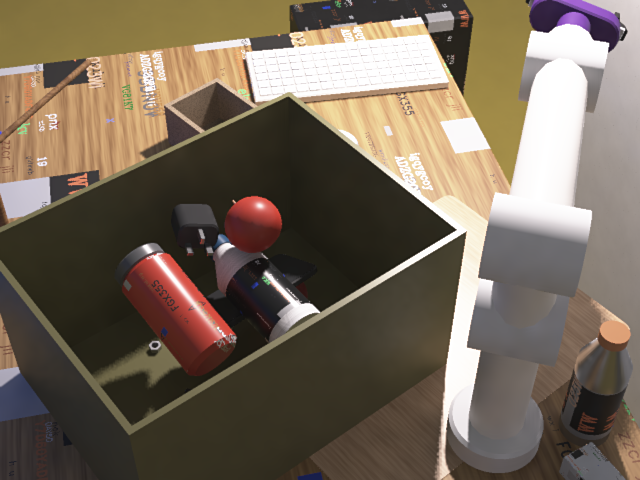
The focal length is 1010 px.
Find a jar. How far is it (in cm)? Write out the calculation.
Pixel: (175, 309)
Opposite edges: (130, 252), (219, 364)
Span in pixels = sqrt((219 - 130)^2 + (364 - 252)^2) = 143 px
Real span ≈ 15.2 cm
Depth = focal length * real span / span in pixels = 1010 * 15.2 / 143 = 107.4 cm
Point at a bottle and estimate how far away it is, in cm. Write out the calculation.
Pixel: (597, 386)
Opposite edges: (572, 375), (624, 392)
Span in pixels = sqrt((624 - 572)^2 + (392 - 375)^2) = 55 px
Real span ≈ 5.5 cm
Depth = focal length * real span / span in pixels = 1010 * 5.5 / 55 = 101.0 cm
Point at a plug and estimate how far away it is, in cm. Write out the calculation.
Pixel: (195, 227)
Opposite edges: (173, 229), (218, 229)
Span in pixels = 218 - 173 = 45 px
Real span ≈ 4.9 cm
Depth = focal length * real span / span in pixels = 1010 * 4.9 / 45 = 110.0 cm
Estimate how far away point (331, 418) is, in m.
1.086
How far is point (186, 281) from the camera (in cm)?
107.5
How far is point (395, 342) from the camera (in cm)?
108.0
